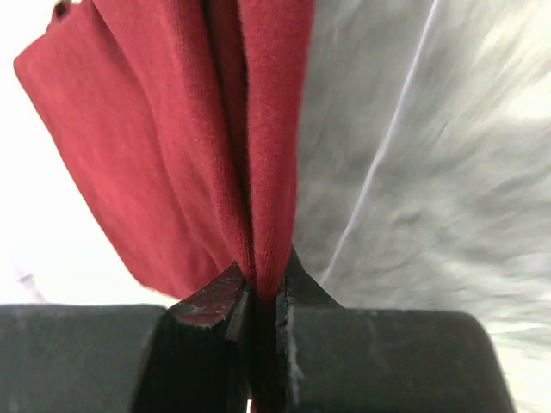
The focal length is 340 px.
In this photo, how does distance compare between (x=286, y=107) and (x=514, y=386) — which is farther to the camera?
(x=514, y=386)

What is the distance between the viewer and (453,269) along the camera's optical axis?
14.3 centimetres

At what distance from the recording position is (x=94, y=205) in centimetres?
25.8

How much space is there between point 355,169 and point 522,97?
63 mm

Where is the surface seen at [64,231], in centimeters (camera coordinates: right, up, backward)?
(-26.4, -3.2, -40.4)

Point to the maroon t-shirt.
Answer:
(207, 129)

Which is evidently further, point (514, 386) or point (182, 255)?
point (182, 255)

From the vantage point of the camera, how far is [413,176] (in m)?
0.134

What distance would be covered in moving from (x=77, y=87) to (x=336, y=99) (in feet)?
0.570

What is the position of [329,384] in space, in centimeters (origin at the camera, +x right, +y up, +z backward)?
(0.4, -1.6, -2.9)

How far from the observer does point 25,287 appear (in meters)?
0.702

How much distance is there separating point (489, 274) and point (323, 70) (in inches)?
4.18

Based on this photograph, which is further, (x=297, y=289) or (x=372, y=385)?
(x=297, y=289)

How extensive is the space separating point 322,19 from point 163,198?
138mm

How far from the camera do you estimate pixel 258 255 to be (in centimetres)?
10.9

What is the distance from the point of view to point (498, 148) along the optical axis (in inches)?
4.46

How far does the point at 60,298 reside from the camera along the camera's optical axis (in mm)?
580

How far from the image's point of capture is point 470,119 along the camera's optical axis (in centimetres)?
11.4
